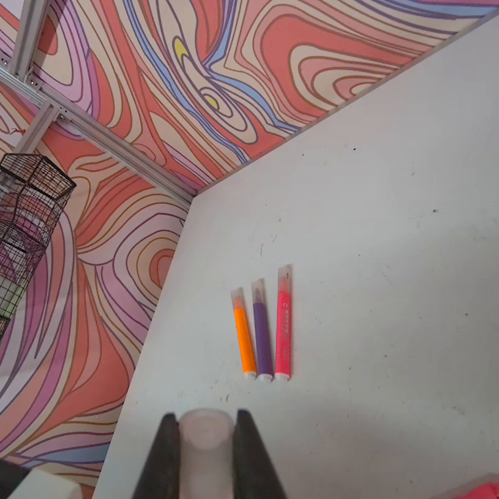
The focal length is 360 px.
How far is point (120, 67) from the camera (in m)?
0.679
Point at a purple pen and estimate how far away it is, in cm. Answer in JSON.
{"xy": [262, 336], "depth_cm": 43.3}
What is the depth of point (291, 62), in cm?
55.3
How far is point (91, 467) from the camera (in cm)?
67.5
